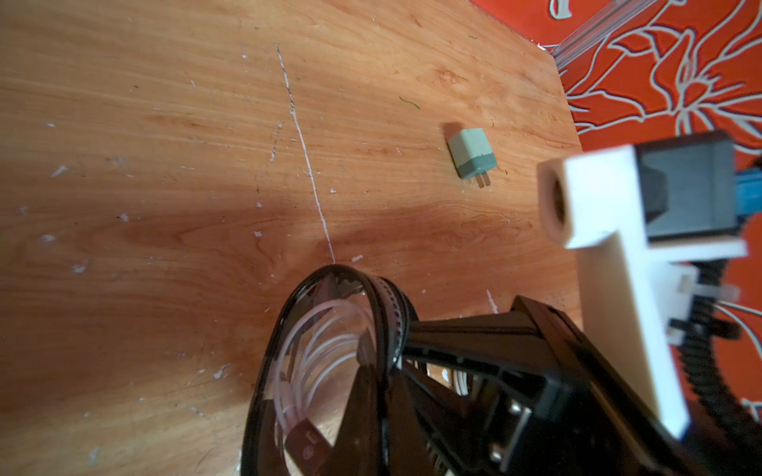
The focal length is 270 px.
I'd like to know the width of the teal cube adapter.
4.3 centimeters
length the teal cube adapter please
6.3 centimeters
